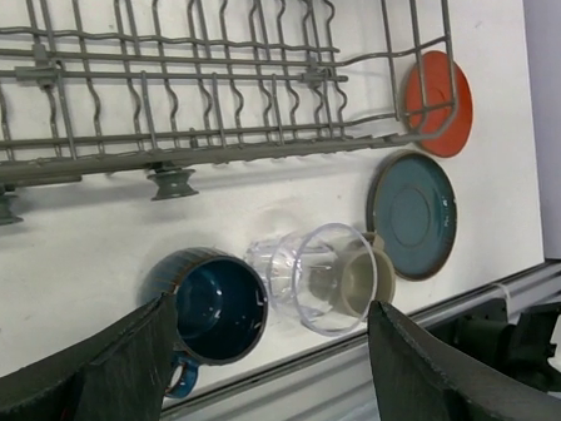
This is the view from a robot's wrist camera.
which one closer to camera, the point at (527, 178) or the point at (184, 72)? point at (184, 72)
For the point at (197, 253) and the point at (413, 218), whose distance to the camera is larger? point at (413, 218)
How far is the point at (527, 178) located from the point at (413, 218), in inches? 10.5
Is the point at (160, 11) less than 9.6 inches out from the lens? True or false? False
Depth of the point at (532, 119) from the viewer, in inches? 29.9
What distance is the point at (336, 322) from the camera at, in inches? 17.0
